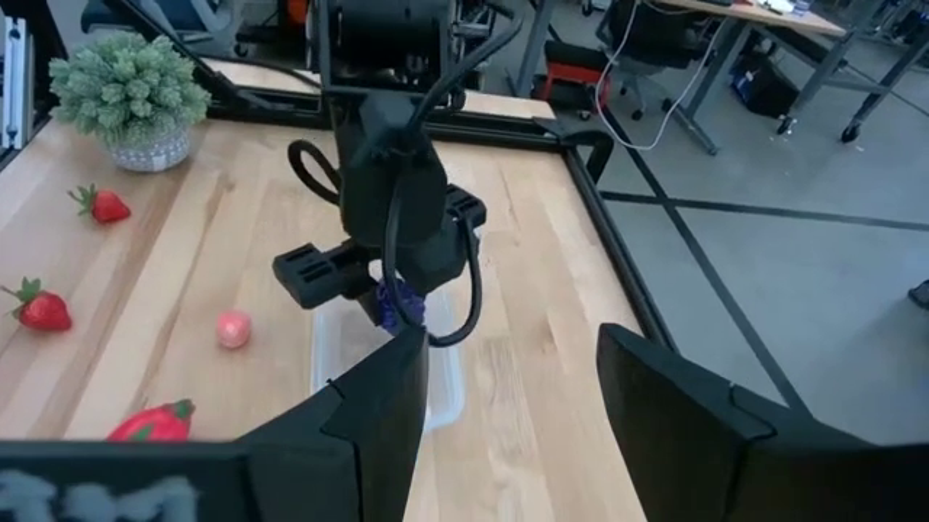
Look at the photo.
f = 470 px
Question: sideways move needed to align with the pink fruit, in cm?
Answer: left by 21.9 centimetres

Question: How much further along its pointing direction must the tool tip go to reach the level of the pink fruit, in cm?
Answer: 27.7 centimetres

